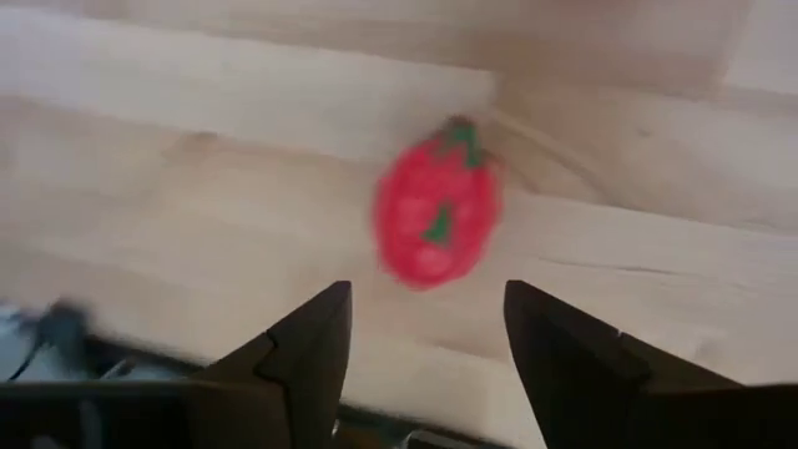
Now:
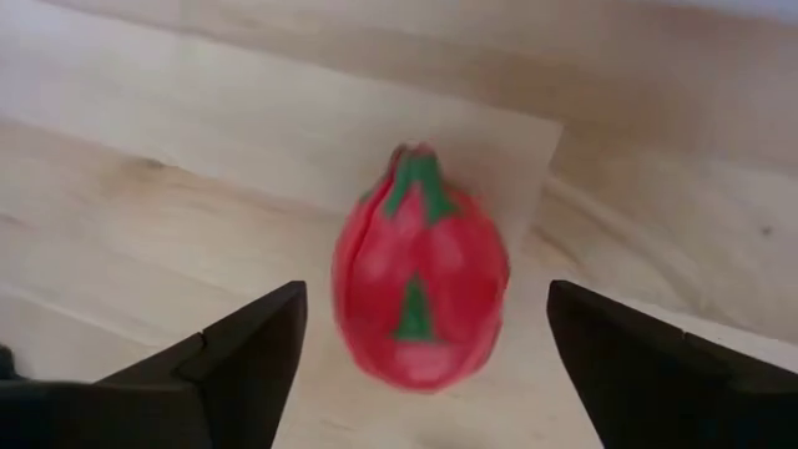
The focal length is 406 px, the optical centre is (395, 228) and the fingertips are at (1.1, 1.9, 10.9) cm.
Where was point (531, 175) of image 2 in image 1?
[480, 112]
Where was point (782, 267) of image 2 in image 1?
[658, 160]
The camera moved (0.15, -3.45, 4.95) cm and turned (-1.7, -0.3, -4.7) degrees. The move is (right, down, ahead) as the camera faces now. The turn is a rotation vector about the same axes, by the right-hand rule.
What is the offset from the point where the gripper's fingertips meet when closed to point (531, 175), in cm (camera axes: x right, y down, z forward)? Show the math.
Match in image 1: (480, 112)
Lens distortion: small
Without the rotation = (480, 112) rotated by (1.7, 0.3, 4.7) degrees = (493, 106)
Shift in y = 106 - 175 = -69 px
Pixels from centre = 106 - 228 = -122 px
Depth = (focal length * move down - pixels from centre * move ahead) / shift = (406 * (-3.45) - (-122) * 4.95) / (-69) = (-1400.7 - (-603.9)) / (-69) = -796.8 / (-69) = 11.5 cm
Right of the camera = (x - centre x) * depth / focal length = (531 - 395) * 11.5 / 406 = 3.9 cm
Down from the camera = (y - centre y) * depth / focal length = (175 - 228) * 11.5 / 406 = -1.5 cm
Offset = (right, down, depth) - fingertips = (3.9, -1.5, 11.5) - (1.1, 1.9, 10.9) = (2.8, -3.4, 0.6) cm
Between the fingers? no
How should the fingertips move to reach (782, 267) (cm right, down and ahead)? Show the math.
Match in image 1: (658, 160)
Lens distortion: small
Without the rotation = (658, 160) rotated by (1.7, 0.3, 4.7) degrees = (667, 169)
Shift in x = 667 - 782 = -115 px
Pixels from centre = 667 - 395 = 272 px
Depth = (focal length * move right - pixels from centre * move ahead) / shift = (406 * 0.15 - 272 * 4.95) / (-115) = (60.9 - 1346.4) / (-115) = -1285.5 / (-115) = 11.2 cm
Right of the camera = (x - centre x) * depth / focal length = (782 - 395) * 11.2 / 406 = 10.7 cm
Down from the camera = (y - centre y) * depth / focal length = (267 - 228) * 11.2 / 406 = 1.1 cm
Offset = (right, down, depth) - fingertips = (10.7, 1.1, 11.2) - (1.1, 1.9, 10.9) = (9.6, -0.8, 0.3) cm
Between the fingers? no
